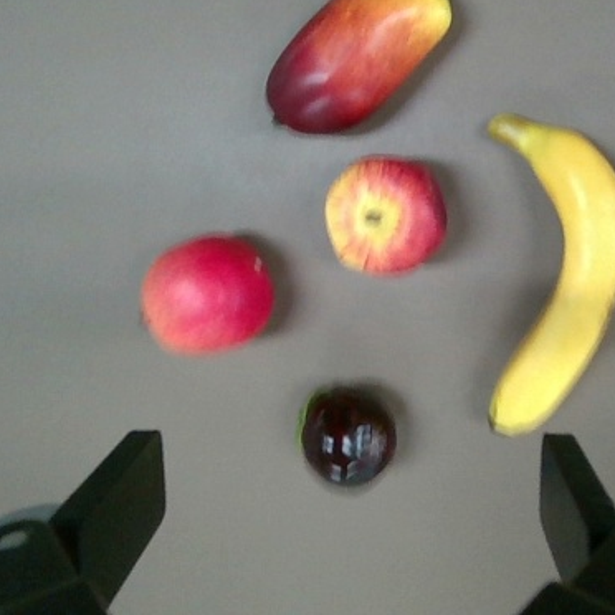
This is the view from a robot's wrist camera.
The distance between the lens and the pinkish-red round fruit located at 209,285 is thirty-eight centimetres.
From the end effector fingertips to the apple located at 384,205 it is twenty centimetres.
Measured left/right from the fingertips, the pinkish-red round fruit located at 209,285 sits ten centimetres left.
